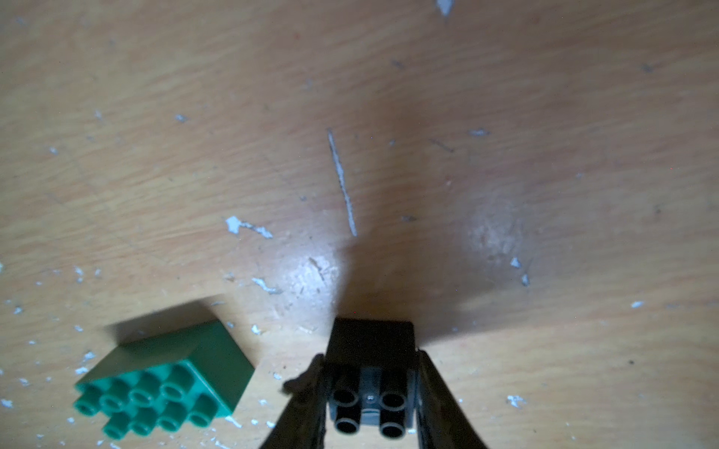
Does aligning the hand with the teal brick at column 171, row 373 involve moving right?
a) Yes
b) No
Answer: b
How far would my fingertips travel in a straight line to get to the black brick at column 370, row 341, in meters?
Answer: 0.012 meters.
